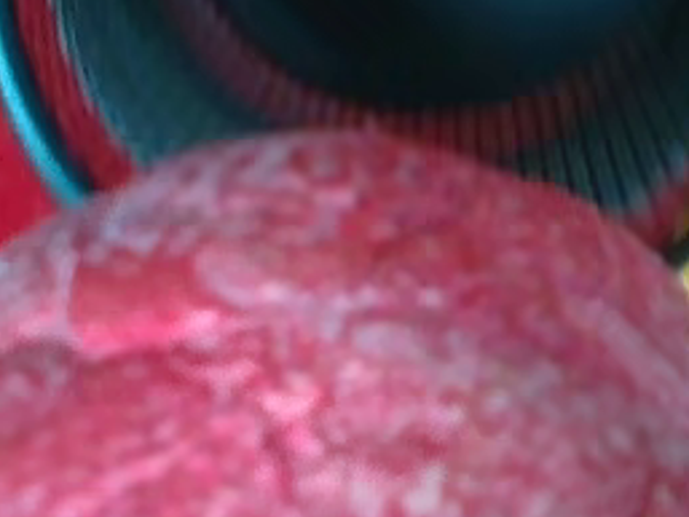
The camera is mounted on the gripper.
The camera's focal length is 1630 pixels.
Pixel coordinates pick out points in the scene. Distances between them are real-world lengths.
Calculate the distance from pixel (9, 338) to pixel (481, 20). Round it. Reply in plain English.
Roughly 7 inches in a straight line.
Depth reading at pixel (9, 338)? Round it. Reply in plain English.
It's 3 inches away.
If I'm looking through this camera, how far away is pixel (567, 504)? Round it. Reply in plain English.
Approximately 3 inches.
